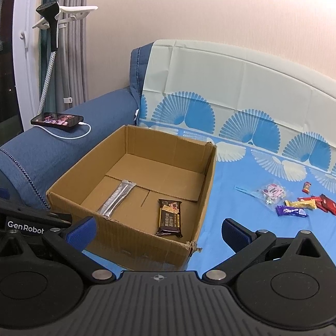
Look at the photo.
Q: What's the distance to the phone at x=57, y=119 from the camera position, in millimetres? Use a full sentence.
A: The phone at x=57, y=119 is at a depth of 491 mm.
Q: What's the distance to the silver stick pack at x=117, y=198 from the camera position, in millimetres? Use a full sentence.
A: The silver stick pack at x=117, y=198 is at a depth of 455 mm.
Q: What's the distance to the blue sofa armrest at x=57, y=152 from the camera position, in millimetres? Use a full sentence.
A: The blue sofa armrest at x=57, y=152 is at a depth of 428 mm.
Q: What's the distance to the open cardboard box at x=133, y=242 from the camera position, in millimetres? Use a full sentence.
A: The open cardboard box at x=133, y=242 is at a depth of 295 mm.
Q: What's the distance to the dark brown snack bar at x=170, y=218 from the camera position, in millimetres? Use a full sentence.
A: The dark brown snack bar at x=170, y=218 is at a depth of 410 mm.
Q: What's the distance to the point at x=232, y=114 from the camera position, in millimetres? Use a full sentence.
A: The point at x=232, y=114 is at a depth of 765 mm.
